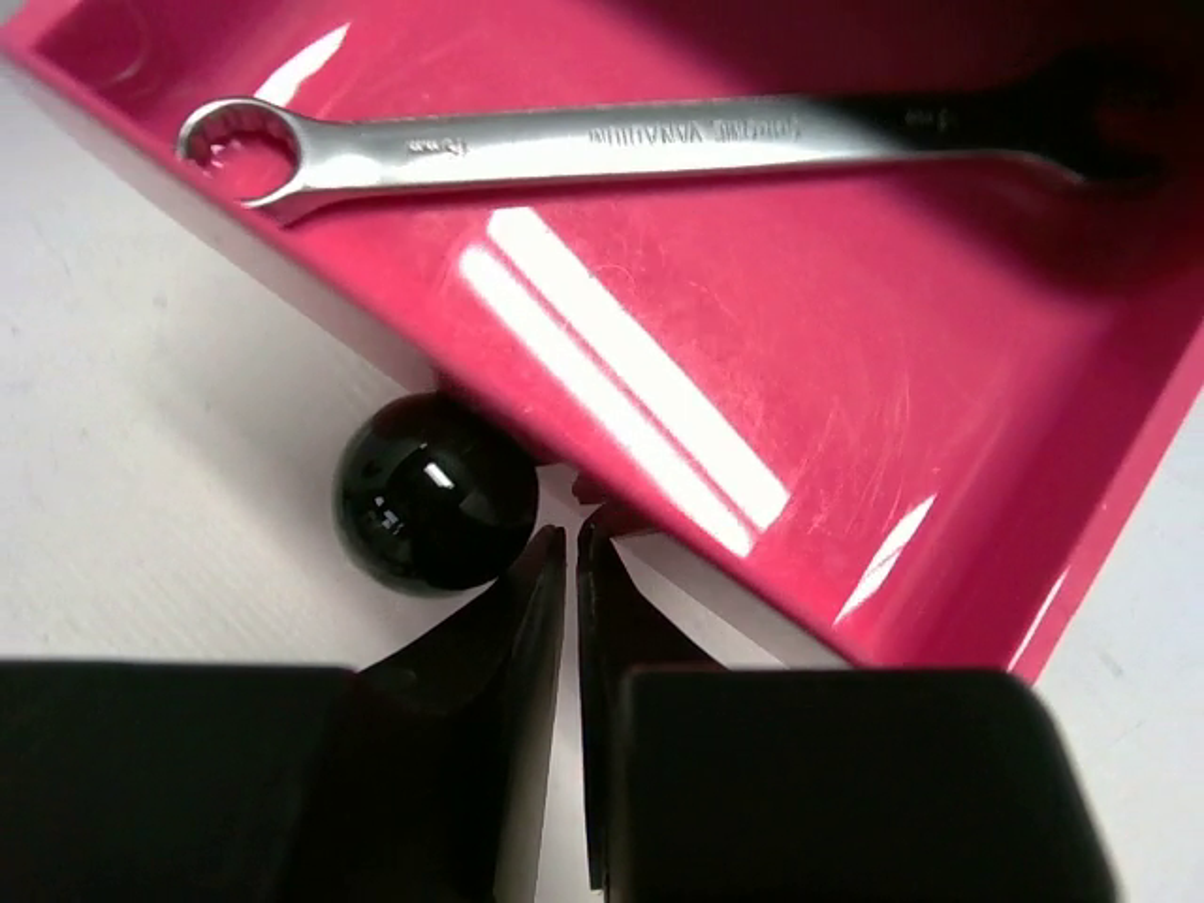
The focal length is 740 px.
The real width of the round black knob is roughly 3.1 cm.
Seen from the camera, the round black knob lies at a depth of 11.0 cm.
